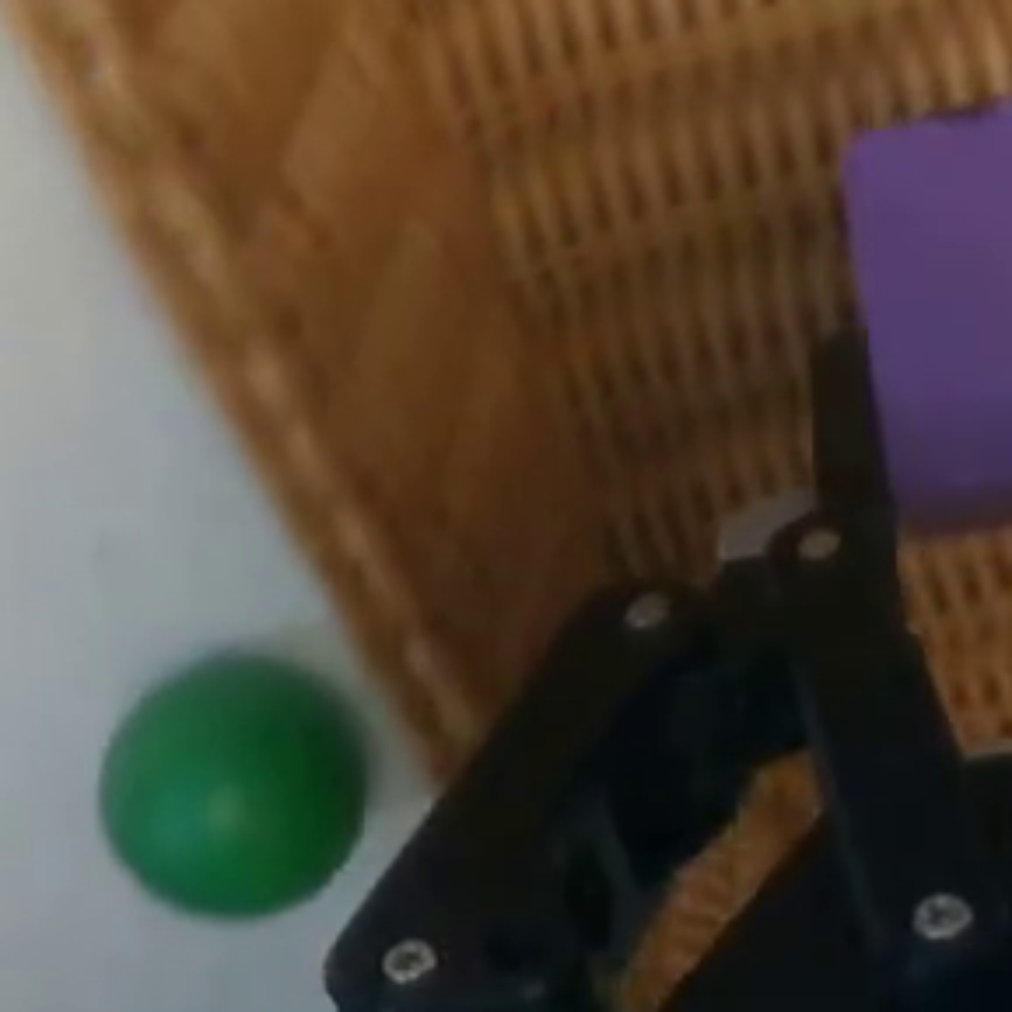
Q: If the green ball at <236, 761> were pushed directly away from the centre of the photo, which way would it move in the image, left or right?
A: left
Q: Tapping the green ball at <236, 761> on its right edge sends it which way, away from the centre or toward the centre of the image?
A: away from the centre
